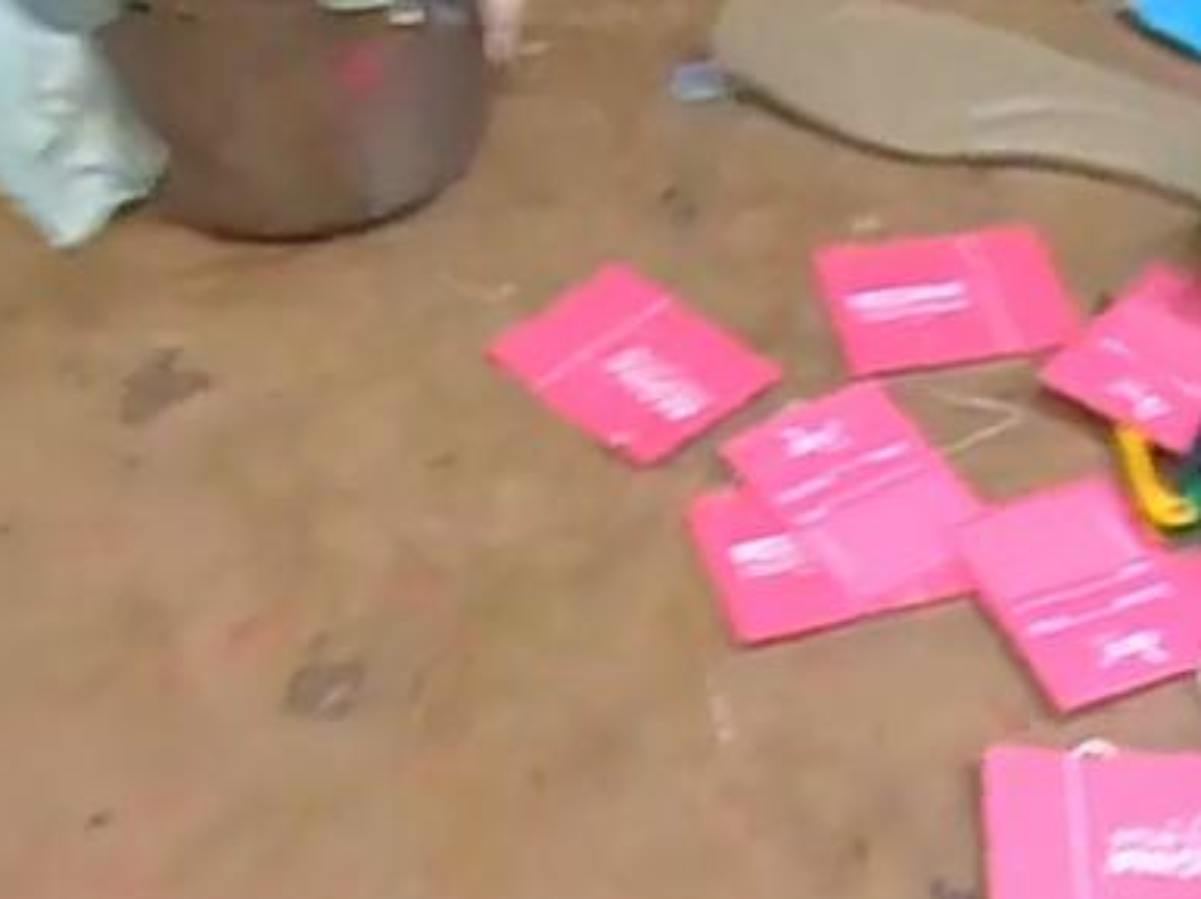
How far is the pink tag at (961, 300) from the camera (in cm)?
64.4
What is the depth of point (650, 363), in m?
0.630
